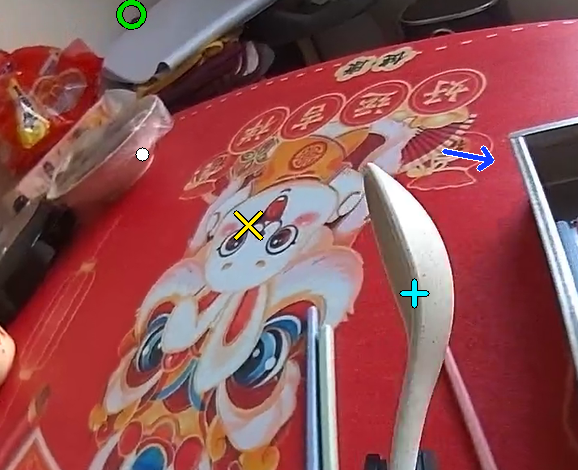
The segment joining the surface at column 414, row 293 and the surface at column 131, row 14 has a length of 121.2 centimetres.
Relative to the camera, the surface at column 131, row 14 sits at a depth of 109.8 centimetres.
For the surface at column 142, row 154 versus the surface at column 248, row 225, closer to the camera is the surface at column 248, row 225.
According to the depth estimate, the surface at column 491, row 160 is 32.1 centimetres from the camera.
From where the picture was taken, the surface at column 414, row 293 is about 11.2 centimetres away.
